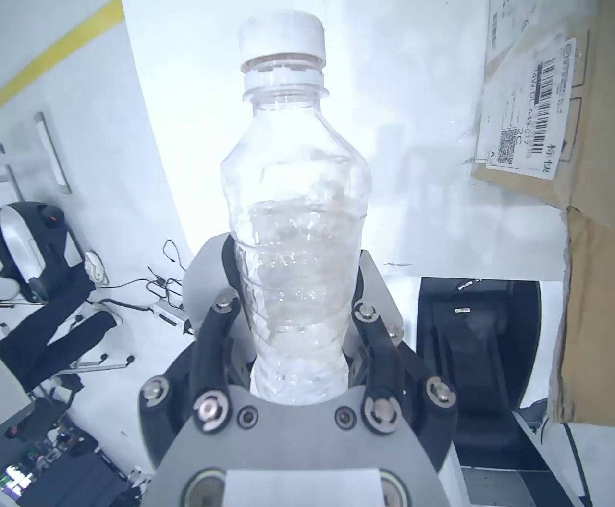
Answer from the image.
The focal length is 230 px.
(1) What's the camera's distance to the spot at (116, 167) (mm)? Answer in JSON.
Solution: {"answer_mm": 1196}
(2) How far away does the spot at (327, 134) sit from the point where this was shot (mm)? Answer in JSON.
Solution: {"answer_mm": 85}
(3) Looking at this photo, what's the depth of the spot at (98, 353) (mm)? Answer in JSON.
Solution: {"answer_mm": 2133}
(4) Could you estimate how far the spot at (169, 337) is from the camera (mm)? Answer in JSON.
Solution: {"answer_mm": 1647}
